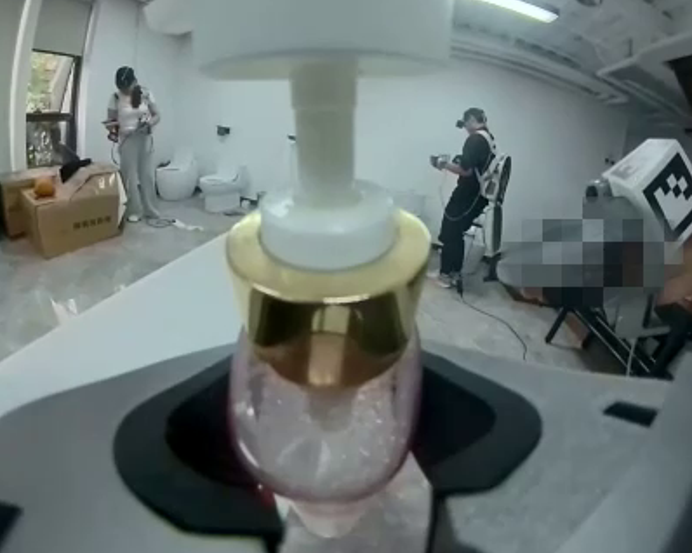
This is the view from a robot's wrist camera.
Checking pixel column 550, row 317 against pixel column 506, row 291, the farther from the camera turns out to be pixel column 506, row 291.
Pixel column 254, row 101 sits deeper in the scene than pixel column 463, row 13, by 1.08 meters.
In this image, the depth of pixel column 287, row 159 is roughly 3.34 meters.
